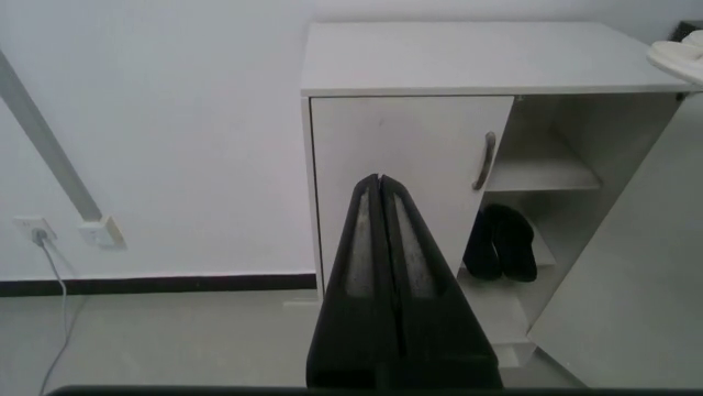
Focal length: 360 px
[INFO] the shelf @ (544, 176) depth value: 71 cm.
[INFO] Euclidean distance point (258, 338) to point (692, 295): 104 cm.
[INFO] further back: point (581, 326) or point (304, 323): Point (304, 323).
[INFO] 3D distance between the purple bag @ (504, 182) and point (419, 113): Can't see any purple bag.
